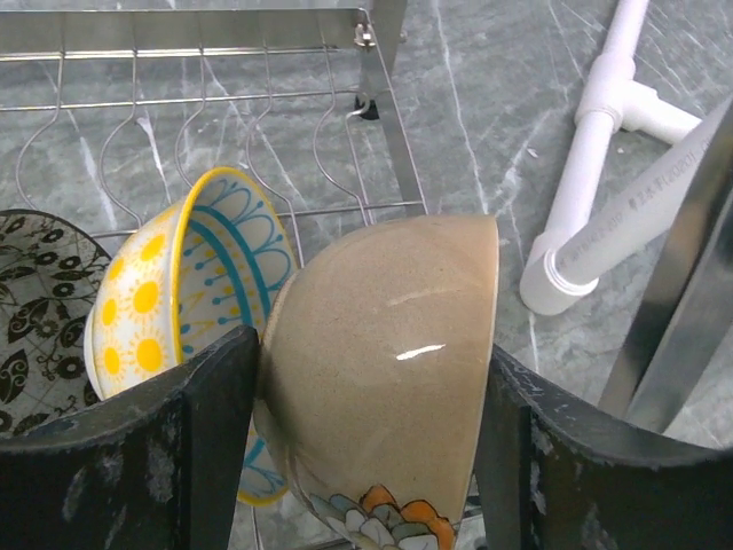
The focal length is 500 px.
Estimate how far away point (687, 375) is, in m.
0.118
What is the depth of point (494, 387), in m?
0.096
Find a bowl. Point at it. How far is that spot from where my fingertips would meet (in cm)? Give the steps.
Where the fingertips would meet: pixel (363, 336), depth ≈ 14.9 cm
Bowl: pixel (376, 350), depth ≈ 11.2 cm
Forward = object depth − fingertip depth = 11.2 − 14.9 = -3.7 cm
Right of the fingertips ≈ 0.4 cm
Down from the fingertips ≈ -0.1 cm
Total distance = √(forward² + right² + down²) = √((-3.7)² + 0.4² + (-0.1)²) = 3.7 cm
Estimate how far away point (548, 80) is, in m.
0.409
